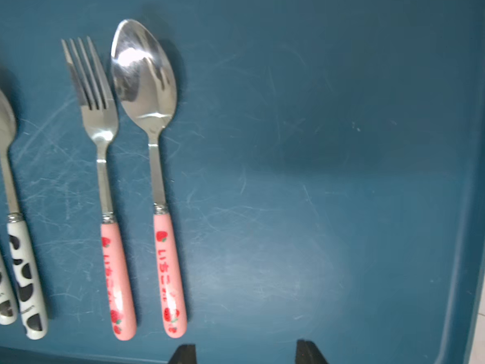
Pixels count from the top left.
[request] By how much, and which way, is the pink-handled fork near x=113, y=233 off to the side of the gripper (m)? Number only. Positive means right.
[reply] -0.087
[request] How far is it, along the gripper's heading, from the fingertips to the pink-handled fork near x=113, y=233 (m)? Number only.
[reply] 0.091
